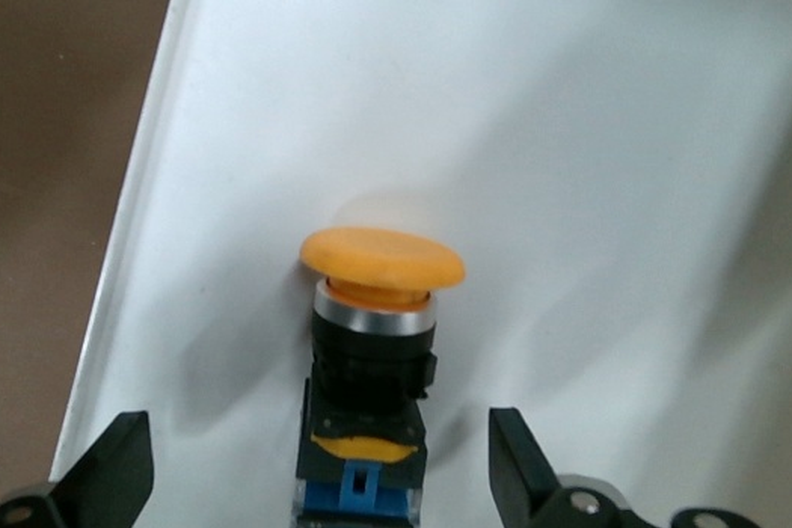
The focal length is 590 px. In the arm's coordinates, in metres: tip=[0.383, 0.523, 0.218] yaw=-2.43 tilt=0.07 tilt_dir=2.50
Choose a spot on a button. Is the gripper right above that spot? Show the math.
Button: pixel (376, 364)
Spot straight below the gripper: (319, 419)
Error right in the picture ≈ 0.017 m
Error up in the picture ≈ 0.016 m
Picture right, in the arm's axes = (cos(yaw), sin(yaw)) = (cos(-2.43), sin(-2.43)) = (-0.757, -0.653)
Picture up, in the arm's axes = (-sin(yaw), cos(yaw)) = (0.653, -0.757)
Move = error right × picture right + error up × picture up = 0.017 × (-0.757, -0.653) + 0.016 × (0.653, -0.757) = (-0.002, -0.023) m
Goal = tip + move = (0.383, 0.523) + (-0.002, -0.023) = (0.381, 0.500) m
Distance to move = √((-0.002)² + (-0.023)²) = 0.023 m
Lined up (within 0.02 m)? 0.023 ≥ 0.02, so no
